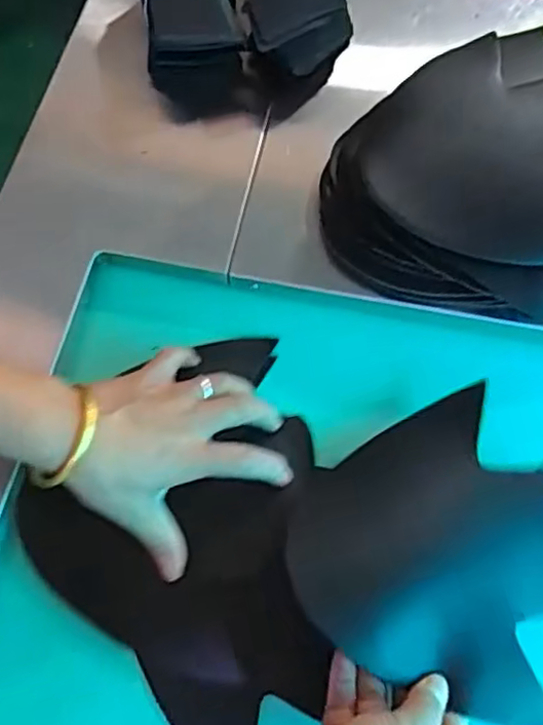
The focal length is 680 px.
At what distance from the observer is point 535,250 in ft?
1.584

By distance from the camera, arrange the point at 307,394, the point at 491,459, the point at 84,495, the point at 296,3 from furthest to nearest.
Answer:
1. the point at 296,3
2. the point at 307,394
3. the point at 491,459
4. the point at 84,495

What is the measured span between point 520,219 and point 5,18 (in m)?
1.622

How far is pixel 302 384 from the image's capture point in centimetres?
50.8

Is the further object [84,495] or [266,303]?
[266,303]

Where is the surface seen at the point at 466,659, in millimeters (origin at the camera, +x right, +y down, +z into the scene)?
(115, 174, 409)

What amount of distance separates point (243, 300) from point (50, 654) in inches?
10.91

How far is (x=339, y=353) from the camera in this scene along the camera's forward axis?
50.9 centimetres

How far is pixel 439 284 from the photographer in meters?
0.499

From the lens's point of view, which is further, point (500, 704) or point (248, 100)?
point (248, 100)

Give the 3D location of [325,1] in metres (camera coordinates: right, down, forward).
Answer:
(0.046, -0.303, 0.556)

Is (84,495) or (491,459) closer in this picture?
(84,495)

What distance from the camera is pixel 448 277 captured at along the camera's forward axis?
0.497m

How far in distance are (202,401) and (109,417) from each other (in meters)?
0.069

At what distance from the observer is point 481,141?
0.503 m

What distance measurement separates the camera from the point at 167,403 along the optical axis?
43.9 centimetres

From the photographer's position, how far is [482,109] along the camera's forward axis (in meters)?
0.508

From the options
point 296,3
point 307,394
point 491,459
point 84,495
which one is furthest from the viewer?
point 296,3

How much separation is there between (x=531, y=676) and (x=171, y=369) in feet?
0.961

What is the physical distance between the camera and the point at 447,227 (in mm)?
491

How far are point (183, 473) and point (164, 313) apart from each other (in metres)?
0.156

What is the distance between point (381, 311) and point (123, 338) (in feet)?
0.658

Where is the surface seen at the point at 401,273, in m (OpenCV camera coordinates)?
(0.097, -0.067, 0.502)
